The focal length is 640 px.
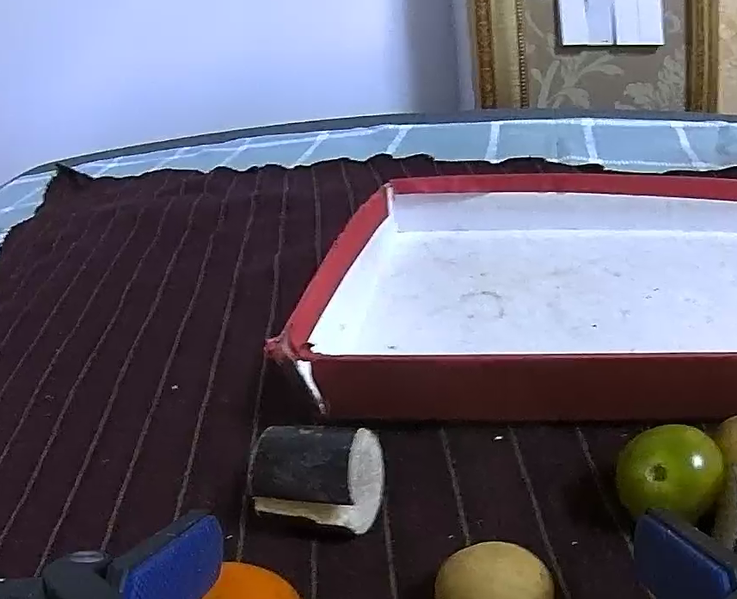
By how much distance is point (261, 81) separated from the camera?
96.7 centimetres

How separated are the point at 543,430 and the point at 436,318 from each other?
0.093m

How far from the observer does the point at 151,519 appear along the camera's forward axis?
0.212m

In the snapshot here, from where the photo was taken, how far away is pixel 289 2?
0.916 meters

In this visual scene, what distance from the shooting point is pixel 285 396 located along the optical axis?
10.65 inches

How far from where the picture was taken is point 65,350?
0.333 meters

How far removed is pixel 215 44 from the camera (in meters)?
0.937

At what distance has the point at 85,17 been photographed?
896 millimetres

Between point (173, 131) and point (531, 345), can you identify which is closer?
point (531, 345)

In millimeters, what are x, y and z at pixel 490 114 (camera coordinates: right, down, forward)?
(127, -199, 663)

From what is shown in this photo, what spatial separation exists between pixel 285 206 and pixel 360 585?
0.340 meters

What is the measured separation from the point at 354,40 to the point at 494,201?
672mm

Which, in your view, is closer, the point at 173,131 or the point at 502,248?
the point at 502,248

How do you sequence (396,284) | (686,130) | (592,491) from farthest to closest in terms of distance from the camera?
(686,130), (396,284), (592,491)

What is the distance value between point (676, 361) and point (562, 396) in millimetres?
42

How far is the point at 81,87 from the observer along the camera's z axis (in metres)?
0.944

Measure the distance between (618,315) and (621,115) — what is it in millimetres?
415

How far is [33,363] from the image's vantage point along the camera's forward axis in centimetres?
32.6

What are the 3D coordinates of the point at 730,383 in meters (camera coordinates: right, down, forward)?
(0.127, 0.028, 0.200)

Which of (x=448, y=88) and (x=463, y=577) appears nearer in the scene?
(x=463, y=577)

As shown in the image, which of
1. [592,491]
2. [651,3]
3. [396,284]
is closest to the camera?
[592,491]

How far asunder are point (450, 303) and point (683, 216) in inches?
6.44

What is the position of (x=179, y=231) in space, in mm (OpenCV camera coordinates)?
(-141, -52, 466)
